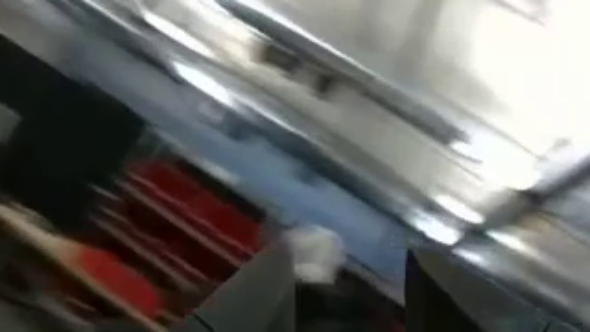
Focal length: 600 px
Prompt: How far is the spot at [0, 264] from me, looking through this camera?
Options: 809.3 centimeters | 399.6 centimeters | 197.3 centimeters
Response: 399.6 centimeters

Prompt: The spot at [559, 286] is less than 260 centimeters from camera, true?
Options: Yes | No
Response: No

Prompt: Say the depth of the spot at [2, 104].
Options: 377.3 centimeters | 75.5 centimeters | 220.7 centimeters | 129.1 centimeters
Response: 377.3 centimeters

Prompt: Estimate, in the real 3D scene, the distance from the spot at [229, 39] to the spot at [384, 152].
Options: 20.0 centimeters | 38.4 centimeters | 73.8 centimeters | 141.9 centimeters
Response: 141.9 centimeters

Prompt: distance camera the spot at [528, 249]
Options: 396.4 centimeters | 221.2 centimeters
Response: 396.4 centimeters

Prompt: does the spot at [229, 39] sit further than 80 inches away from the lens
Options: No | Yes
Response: Yes

